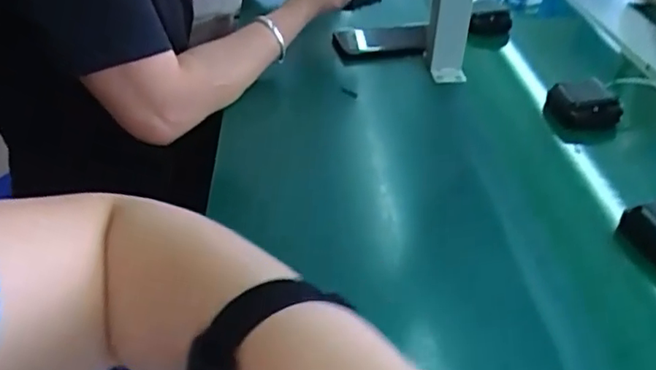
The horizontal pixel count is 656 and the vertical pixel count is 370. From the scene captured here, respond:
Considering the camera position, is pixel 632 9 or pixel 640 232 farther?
pixel 632 9

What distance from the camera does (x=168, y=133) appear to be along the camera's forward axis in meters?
0.621

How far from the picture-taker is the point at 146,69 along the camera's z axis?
584 mm

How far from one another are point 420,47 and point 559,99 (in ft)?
0.678

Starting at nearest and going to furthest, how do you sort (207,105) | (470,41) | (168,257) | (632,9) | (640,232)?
1. (168,257)
2. (640,232)
3. (207,105)
4. (470,41)
5. (632,9)

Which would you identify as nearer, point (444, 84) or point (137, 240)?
point (137, 240)

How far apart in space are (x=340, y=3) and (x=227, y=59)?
0.235 m

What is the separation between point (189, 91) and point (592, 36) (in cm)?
103.3

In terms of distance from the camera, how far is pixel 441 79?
753 mm

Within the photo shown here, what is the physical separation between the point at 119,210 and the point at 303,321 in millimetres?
148

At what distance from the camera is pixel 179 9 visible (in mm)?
688

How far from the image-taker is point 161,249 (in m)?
0.301

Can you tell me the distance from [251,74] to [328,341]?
47.0 cm

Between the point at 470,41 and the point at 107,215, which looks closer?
the point at 107,215

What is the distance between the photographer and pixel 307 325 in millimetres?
231

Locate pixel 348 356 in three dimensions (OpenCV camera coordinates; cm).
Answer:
(0.8, 6.5, 22.3)

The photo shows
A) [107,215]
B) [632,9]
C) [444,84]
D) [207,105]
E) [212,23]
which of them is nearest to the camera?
[107,215]

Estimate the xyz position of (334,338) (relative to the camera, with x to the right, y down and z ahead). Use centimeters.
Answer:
(0.2, 6.0, 22.8)

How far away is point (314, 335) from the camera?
0.753 feet

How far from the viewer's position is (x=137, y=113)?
0.601m

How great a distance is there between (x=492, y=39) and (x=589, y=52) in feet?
1.806

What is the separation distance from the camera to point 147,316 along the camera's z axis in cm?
27.4

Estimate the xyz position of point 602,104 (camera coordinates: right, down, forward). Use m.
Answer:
(0.316, -0.092, 0.675)
